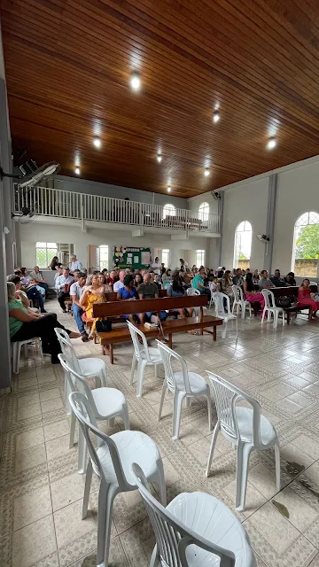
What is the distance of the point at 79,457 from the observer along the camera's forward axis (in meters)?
1.70

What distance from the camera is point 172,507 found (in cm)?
106

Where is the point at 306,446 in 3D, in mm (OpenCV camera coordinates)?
(1176, 1311, 1956)

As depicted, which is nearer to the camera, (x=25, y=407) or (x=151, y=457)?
(x=151, y=457)

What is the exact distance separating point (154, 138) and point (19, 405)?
6.96 m

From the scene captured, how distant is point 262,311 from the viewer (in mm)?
6594

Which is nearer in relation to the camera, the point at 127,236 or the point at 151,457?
the point at 151,457

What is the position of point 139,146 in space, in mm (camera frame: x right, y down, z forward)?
(-600, -4121, 7344)

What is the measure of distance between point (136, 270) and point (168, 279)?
2453mm

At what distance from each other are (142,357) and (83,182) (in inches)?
395

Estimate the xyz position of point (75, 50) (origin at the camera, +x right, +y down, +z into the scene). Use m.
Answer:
(-1.30, -3.62, 3.79)

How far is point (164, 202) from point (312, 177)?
7.04m

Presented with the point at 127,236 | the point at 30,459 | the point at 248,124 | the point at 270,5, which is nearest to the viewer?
the point at 30,459

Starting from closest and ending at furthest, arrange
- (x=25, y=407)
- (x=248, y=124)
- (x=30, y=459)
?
(x=30, y=459), (x=25, y=407), (x=248, y=124)

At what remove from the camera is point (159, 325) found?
3.91 meters

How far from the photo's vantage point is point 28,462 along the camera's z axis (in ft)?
5.84

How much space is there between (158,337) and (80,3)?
471 cm

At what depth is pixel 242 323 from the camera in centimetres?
588

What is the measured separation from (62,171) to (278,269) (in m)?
9.14

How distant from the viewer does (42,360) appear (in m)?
3.59

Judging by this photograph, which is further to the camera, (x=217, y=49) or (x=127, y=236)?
(x=127, y=236)

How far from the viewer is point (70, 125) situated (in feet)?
19.8

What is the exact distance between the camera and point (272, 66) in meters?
4.09
